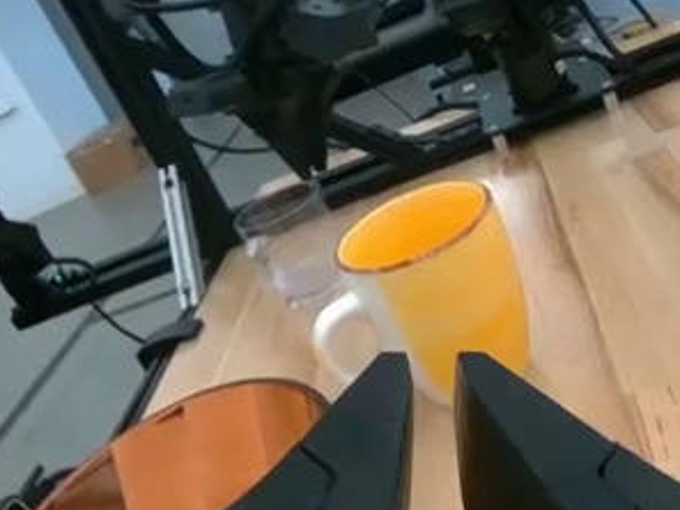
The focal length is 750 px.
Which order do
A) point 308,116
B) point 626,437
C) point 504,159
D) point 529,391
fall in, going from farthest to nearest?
point 504,159, point 308,116, point 626,437, point 529,391

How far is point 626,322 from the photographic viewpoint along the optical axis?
1.336ft

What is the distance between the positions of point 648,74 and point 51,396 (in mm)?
2540

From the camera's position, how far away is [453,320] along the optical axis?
14.29 inches

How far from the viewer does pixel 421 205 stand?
0.406 metres

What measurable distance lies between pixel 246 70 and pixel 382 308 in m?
0.232

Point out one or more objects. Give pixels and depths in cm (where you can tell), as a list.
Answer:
- mug (442, 283): 35.4 cm
- tumbler (194, 467)
- clear glass (290, 246)

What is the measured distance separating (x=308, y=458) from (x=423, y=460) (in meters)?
0.326

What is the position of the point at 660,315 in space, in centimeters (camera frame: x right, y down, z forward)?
(17.5, 3.3, 39.9)

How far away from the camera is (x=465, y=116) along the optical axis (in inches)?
32.03

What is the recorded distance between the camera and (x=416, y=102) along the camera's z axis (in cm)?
98.7

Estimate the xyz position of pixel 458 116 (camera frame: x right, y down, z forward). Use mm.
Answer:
(132, -154, 826)

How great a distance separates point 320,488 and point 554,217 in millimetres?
511

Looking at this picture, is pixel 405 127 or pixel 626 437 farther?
pixel 405 127

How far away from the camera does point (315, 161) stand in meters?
0.574

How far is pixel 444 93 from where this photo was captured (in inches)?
37.06

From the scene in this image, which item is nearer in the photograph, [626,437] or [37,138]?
[626,437]

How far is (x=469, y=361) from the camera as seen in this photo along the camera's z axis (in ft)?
0.336
